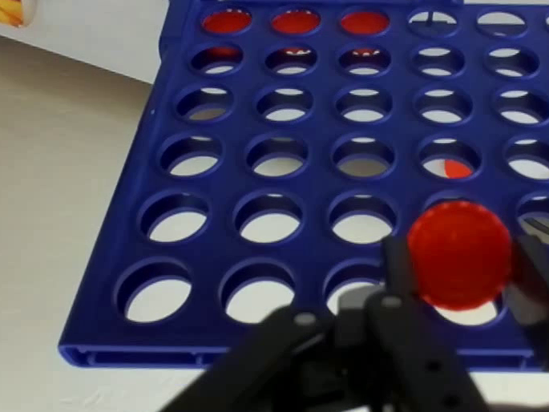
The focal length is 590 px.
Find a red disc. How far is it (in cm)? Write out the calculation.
Location: (458, 256)
Edges: (451, 200), (472, 309)
Span in the image = √((472 − 451)² + (309 − 200)²) = 111 px
Actual span ≈ 3.2 cm
Distance from the camera = focal length × actual span / span in the image = 590 × 3.2 / 111 = 17.0 cm
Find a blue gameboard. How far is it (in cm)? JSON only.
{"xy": [401, 84], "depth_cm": 26.6}
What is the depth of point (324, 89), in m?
0.263
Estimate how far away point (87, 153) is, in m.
0.414
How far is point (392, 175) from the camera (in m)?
0.229
